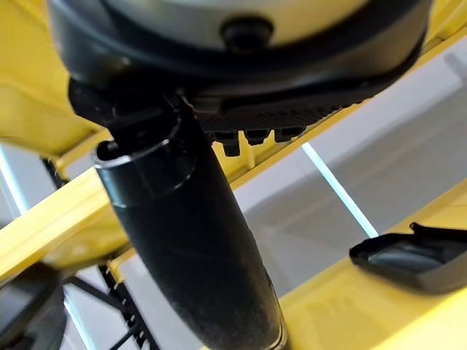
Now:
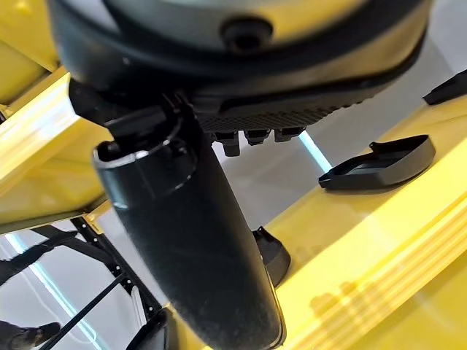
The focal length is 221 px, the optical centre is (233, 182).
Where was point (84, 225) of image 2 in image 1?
[107, 272]
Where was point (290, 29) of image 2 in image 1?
on the gripper
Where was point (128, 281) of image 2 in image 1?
[141, 334]
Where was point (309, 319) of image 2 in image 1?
out of view
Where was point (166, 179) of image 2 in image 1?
on the gripper
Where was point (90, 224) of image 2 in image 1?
[112, 270]
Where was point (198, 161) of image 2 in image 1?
on the gripper
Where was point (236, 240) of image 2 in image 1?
on the gripper
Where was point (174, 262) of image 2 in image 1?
on the gripper
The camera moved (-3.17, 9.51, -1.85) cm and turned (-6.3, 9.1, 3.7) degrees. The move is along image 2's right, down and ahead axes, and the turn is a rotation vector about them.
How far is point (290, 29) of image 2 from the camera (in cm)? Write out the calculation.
Same point in image 1: it moves with the camera, so can't triangulate
Estimated depth ≈ 4.7 cm
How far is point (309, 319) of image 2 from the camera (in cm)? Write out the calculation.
Same point in image 1: out of view, so can't triangulate
Estimated depth ≈ 27.3 cm
